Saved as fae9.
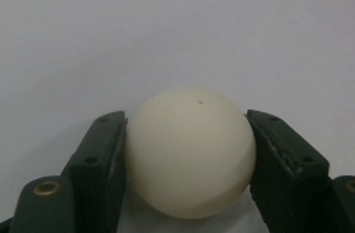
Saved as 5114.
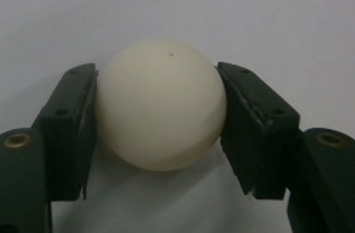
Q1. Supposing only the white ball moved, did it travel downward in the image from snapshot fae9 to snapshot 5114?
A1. No

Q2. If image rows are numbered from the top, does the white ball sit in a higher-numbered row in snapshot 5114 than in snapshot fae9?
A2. No

